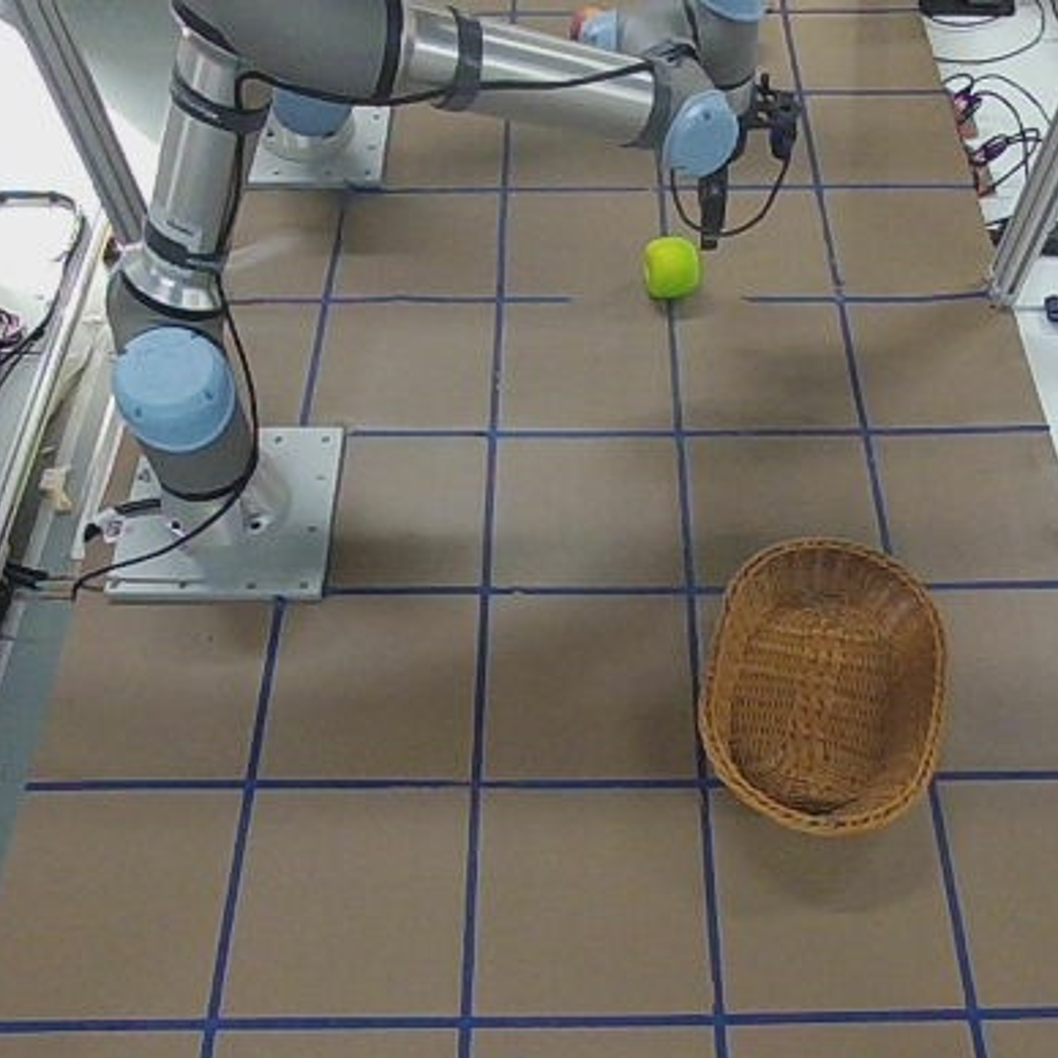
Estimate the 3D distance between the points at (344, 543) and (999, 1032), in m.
0.875
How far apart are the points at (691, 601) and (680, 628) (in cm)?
4.0
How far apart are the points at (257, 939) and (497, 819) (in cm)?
26.0
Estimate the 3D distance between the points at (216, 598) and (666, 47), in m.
0.762
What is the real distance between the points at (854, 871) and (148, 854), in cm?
71.8
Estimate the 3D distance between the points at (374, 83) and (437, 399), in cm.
53.2
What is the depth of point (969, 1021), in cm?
94.3
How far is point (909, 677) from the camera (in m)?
1.074
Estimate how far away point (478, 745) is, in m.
1.086
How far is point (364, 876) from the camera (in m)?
1.017
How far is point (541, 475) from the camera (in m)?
1.266
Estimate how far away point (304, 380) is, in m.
1.347
